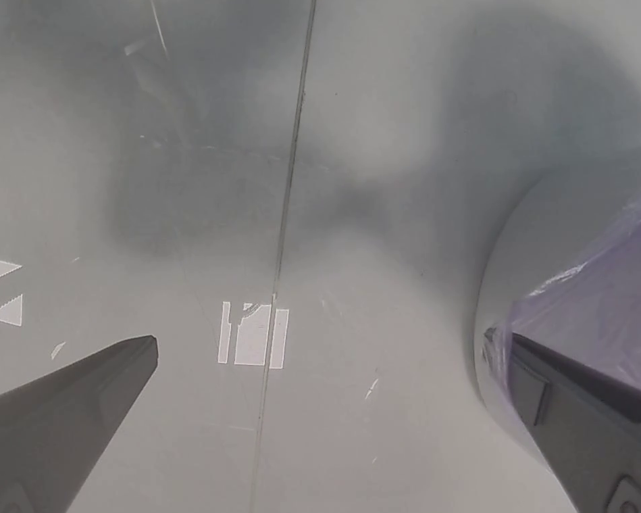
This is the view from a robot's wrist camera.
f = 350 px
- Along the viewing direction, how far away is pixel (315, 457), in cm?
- approx. 18.1 cm
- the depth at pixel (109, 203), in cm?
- approx. 14.1 cm
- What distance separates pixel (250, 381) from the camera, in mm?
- approx. 167 mm
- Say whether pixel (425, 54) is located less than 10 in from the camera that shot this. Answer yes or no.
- yes
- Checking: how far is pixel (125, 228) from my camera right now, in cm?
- approx. 14.4 cm
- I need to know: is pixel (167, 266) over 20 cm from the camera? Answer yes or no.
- no
